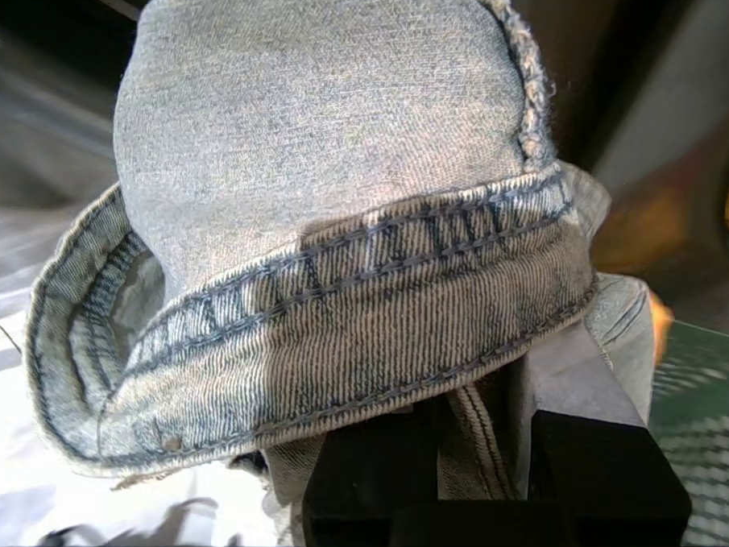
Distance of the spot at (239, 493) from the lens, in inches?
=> The distance from the camera to the spot at (239, 493) is 30.7 in.
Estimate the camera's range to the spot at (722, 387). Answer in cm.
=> The depth of the spot at (722, 387) is 52.1 cm.
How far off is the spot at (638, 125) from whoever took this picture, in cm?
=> The distance between the lens and the spot at (638, 125) is 33.0 cm.
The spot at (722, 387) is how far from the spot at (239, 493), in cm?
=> The actual distance between the spot at (239, 493) and the spot at (722, 387) is close to 65.7 cm.
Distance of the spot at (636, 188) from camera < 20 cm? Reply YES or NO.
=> NO
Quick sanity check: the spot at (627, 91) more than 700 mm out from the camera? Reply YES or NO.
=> NO
